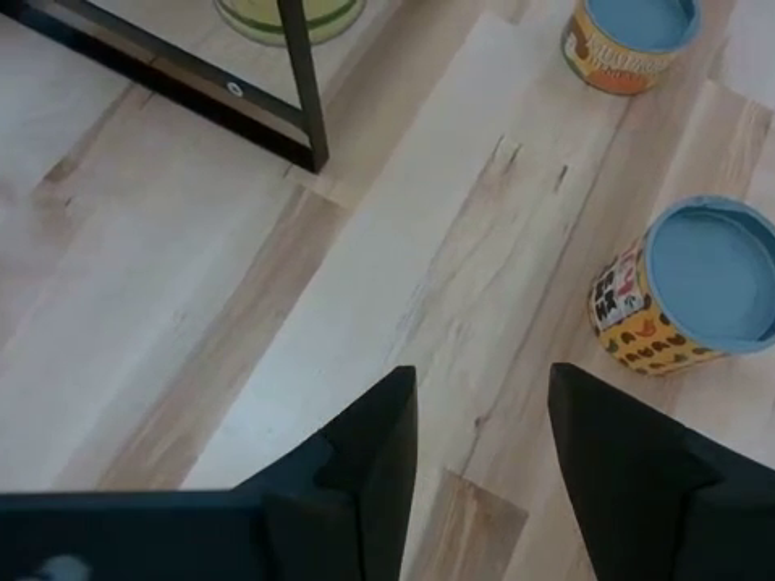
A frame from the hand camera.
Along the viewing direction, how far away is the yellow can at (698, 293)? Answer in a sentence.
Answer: The distance from the camera to the yellow can at (698, 293) comes out to 201 mm.
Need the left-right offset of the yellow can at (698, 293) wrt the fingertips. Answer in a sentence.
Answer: With respect to the gripper tips, the lateral displacement of the yellow can at (698, 293) is 91 mm to the right.
